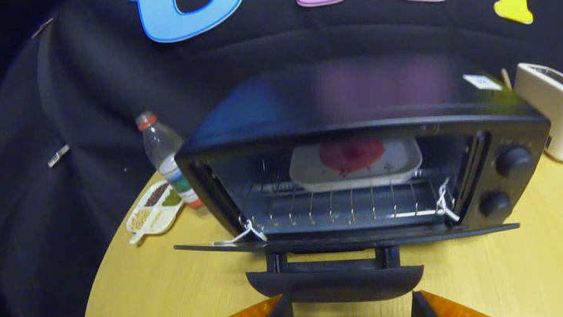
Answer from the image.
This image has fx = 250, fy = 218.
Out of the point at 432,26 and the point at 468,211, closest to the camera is the point at 468,211.
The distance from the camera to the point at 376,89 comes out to 203 mm.
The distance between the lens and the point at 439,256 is 224 mm.
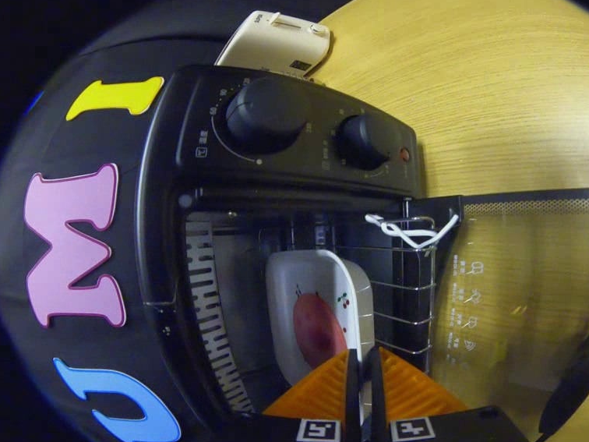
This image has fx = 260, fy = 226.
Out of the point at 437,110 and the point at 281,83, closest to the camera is the point at 281,83.
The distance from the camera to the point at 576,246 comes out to 81 mm.
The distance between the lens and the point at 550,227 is 99 mm.
